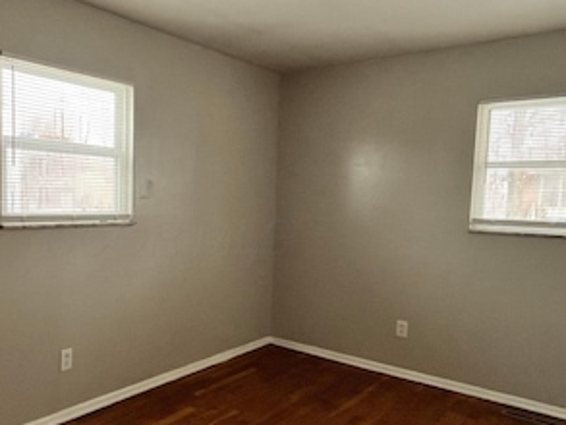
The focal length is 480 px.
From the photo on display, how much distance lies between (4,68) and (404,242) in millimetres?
3120

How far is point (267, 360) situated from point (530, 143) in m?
2.49

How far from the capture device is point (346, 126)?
4.32m

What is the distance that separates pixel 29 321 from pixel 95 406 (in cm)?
79

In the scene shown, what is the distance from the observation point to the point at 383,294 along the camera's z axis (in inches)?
164

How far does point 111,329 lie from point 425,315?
239 cm

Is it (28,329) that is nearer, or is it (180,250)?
(28,329)

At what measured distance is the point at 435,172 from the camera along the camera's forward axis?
3.99 m

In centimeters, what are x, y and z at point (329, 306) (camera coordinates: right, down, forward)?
(35, 83, 437)

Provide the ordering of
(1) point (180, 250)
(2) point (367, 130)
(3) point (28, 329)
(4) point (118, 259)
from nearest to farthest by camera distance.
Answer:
(3) point (28, 329) → (4) point (118, 259) → (1) point (180, 250) → (2) point (367, 130)

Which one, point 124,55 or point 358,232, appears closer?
point 124,55

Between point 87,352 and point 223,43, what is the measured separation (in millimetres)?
2446

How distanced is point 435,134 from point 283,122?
130cm

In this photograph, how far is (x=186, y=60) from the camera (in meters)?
3.56

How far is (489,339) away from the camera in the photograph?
378cm

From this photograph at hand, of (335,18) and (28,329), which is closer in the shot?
(28,329)

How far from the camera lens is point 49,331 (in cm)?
253

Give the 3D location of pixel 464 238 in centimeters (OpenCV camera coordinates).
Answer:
(123, 21, 388)

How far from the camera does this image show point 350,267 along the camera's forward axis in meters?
4.29

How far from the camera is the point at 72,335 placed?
105 inches

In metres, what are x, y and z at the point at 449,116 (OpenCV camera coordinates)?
(1.13, -0.68, 3.95)

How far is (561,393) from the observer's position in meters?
3.59

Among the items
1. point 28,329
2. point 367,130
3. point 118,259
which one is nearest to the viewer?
point 28,329
